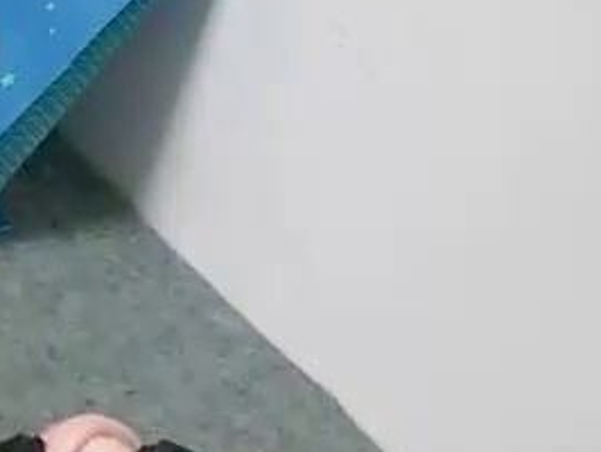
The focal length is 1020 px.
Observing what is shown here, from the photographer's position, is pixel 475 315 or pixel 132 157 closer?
pixel 475 315

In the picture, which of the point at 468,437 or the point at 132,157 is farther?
the point at 132,157

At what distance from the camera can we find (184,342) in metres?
0.564

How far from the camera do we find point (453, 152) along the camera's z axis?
0.494m

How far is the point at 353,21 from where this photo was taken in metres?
0.512

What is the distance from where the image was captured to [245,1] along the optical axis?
551 mm

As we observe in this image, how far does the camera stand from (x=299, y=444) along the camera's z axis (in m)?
0.536

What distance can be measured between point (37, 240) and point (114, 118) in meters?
0.101

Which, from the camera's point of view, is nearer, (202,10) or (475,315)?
(475,315)

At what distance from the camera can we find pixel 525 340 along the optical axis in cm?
49.1

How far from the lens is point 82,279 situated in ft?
1.883

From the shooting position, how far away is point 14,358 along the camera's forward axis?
509mm

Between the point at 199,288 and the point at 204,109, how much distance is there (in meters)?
0.106

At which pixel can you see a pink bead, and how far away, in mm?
[89, 446], 127 mm

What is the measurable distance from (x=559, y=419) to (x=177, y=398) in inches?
7.35

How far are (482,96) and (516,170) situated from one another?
0.037m

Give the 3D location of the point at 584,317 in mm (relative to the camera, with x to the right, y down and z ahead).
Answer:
(124, 41, 471)

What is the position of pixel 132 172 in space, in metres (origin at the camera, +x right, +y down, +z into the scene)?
(-0.106, -0.034, 0.639)
